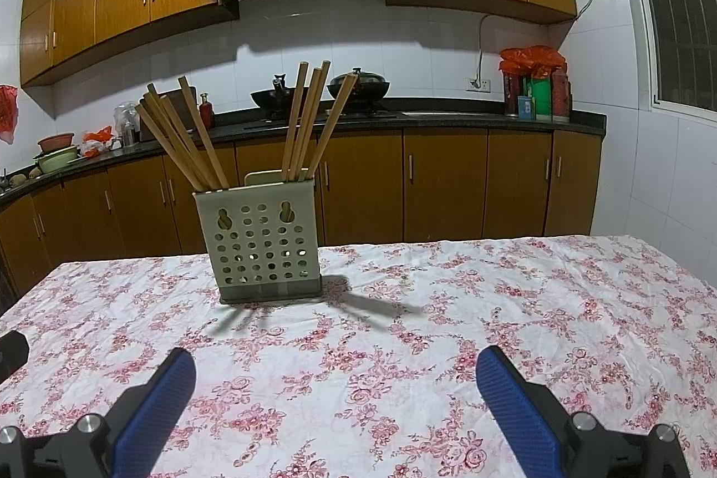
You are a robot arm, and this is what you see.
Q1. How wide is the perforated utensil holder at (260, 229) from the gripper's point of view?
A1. 12.9 cm

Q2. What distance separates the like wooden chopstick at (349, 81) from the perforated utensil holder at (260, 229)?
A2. 18.3 cm

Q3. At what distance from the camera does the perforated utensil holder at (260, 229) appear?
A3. 36.9 cm

